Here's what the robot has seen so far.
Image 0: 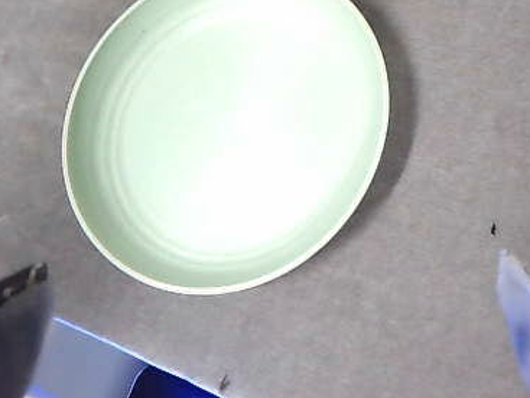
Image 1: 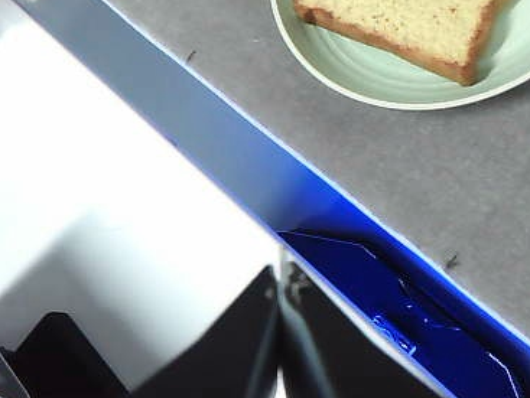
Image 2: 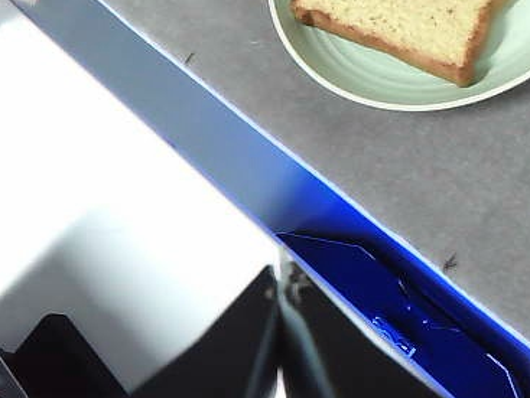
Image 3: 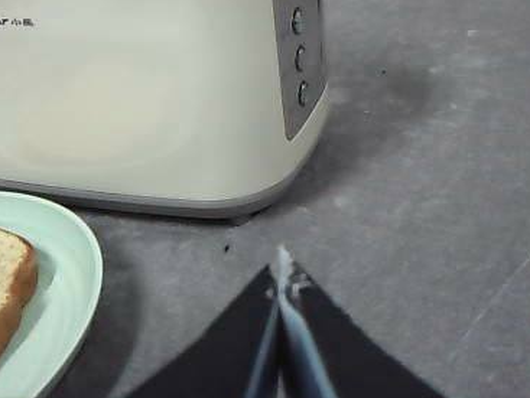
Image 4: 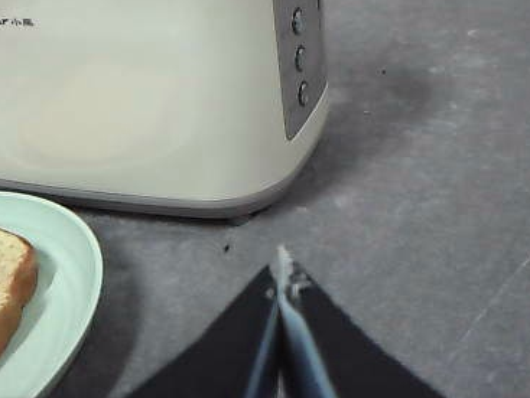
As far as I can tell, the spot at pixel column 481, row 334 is 11.1 inches from the camera.
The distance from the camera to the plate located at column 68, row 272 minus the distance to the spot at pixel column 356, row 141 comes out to -3.8 inches.
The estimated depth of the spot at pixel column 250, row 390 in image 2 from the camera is 3.5 inches.
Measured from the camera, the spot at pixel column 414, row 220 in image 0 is 13.4 inches away.
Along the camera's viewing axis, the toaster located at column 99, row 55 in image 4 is 12.1 inches out.
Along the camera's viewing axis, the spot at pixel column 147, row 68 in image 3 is 12.0 inches out.
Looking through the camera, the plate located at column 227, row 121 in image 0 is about 15.1 inches away.
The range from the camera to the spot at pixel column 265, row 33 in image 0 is 15.2 inches.
